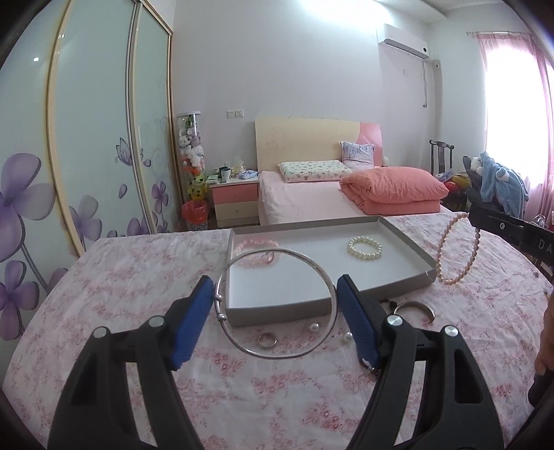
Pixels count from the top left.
(1) Tell me how far into the scene the surface at (103, 219) sits, measured from the camera.
Solution: 0.88 m
(2) What distance is the surface at (435, 96) from the camera at?
Solution: 2.04 m
(3) Between the surface at (191, 333) and the surface at (206, 68), which is at greater depth?
Solution: the surface at (206, 68)
(4) Give me the range from the camera to the surface at (189, 151).
Solution: 1.87 m
(5) distance from camera to the surface at (216, 131)?
Solution: 2.02 m
(6) Work out how far the surface at (418, 101) is from the camera's viewpoint.
Solution: 2.09 m
(7) Can you measure the surface at (435, 96) to the surface at (191, 333)?
Solution: 3.67 m
(8) Estimate the true distance between the surface at (206, 68) and the surface at (216, 131).
Solution: 0.75 m
